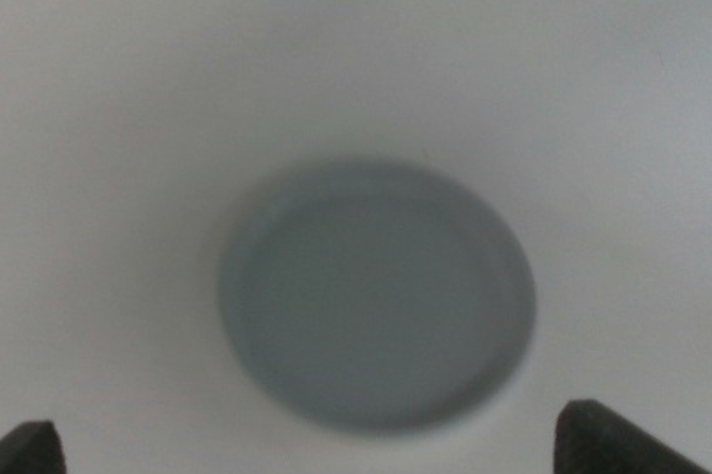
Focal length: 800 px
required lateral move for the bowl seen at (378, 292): right
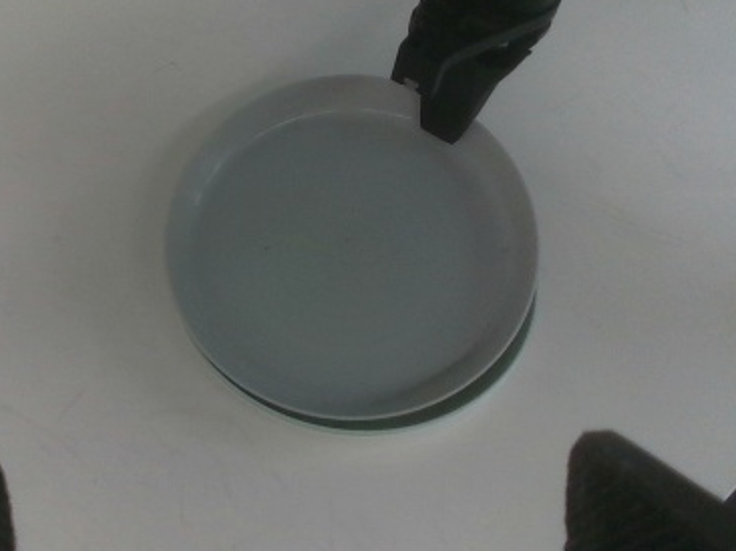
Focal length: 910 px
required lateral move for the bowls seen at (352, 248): right
